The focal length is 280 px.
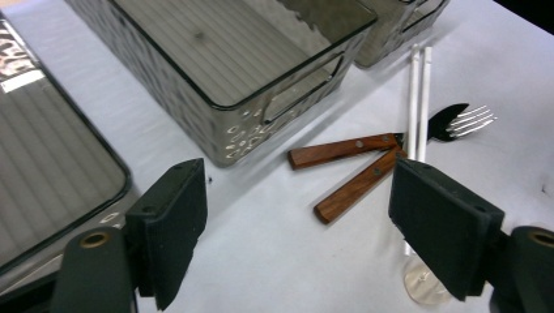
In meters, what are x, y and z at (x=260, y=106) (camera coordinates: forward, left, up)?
(0.174, 0.010, 0.031)

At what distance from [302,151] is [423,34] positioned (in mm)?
245

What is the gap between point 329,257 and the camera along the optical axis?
0.199 metres

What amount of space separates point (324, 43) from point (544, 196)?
0.800 ft

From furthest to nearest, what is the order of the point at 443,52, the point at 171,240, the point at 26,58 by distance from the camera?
the point at 443,52 → the point at 26,58 → the point at 171,240

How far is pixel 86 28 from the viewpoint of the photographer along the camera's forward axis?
0.865 ft

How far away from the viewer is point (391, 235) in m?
0.214

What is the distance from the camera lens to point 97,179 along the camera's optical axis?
0.647 ft

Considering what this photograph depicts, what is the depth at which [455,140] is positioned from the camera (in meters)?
0.270

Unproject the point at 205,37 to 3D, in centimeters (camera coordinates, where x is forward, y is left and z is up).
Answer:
(28.0, 7.0, 11.9)

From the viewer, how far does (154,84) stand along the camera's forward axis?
213 millimetres

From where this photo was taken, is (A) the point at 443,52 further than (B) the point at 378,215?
Yes

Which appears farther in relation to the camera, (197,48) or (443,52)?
(443,52)

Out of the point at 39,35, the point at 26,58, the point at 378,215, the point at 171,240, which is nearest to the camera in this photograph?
the point at 171,240

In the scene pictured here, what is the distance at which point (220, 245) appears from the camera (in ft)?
0.628

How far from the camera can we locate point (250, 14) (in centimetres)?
30.5

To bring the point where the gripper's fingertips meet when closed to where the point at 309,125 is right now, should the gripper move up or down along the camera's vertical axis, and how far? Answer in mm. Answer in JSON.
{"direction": "up", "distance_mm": 35}

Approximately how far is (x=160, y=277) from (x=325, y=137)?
197mm

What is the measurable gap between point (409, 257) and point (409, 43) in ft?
0.806

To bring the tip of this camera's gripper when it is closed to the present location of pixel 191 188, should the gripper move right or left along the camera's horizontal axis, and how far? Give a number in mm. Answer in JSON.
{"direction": "left", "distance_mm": 36}

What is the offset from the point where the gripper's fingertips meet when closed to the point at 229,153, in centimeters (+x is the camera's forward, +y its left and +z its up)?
(8.7, 4.3, 1.0)

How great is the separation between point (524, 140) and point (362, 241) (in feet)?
0.715

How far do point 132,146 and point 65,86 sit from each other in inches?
3.23

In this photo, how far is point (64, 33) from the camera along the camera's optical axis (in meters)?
0.256

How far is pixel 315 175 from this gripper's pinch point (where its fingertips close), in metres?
0.117

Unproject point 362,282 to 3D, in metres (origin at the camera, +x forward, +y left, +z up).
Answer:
(0.195, -0.059, -0.087)

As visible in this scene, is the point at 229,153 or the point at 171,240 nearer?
the point at 171,240
